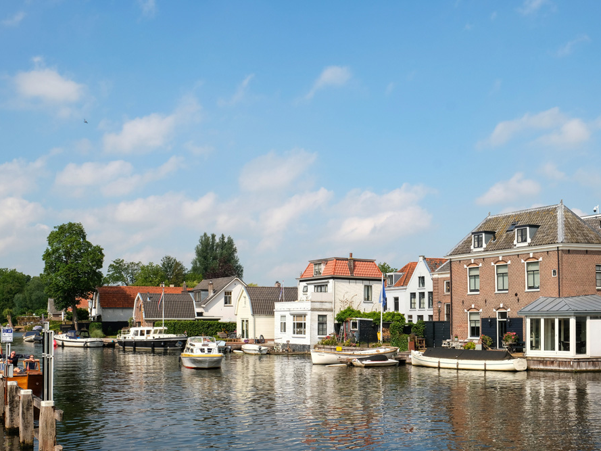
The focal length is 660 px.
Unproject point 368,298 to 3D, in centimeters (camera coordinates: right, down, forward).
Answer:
(768, 830, 7502)

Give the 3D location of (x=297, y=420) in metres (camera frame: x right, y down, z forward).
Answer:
(-0.11, 7.96, 27.00)

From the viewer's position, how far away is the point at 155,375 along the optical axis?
153ft

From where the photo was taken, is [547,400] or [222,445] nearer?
[222,445]

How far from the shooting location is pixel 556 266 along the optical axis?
50.7 metres

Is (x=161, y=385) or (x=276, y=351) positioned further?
(x=276, y=351)

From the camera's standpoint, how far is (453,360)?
48156mm

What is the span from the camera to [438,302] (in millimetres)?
65299

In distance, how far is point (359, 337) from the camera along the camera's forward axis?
213ft

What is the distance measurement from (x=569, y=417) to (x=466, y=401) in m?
5.63

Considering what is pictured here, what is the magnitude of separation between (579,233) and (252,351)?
113 ft

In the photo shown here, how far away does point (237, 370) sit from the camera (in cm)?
5028

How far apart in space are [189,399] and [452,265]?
3351 cm

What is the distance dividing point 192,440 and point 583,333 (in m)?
33.5

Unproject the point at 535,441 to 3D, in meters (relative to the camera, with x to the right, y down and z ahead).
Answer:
(7.89, 7.28, 22.17)

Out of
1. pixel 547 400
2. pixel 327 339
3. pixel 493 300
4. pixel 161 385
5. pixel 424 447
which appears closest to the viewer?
pixel 424 447

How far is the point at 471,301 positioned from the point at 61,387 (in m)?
34.8

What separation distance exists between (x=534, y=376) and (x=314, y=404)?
1847cm

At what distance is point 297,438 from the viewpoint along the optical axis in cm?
2325

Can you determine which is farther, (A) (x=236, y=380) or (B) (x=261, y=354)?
(B) (x=261, y=354)

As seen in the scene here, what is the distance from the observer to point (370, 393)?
3570 centimetres

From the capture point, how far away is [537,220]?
180ft

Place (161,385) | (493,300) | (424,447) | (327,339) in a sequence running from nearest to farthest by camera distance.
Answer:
(424,447), (161,385), (493,300), (327,339)
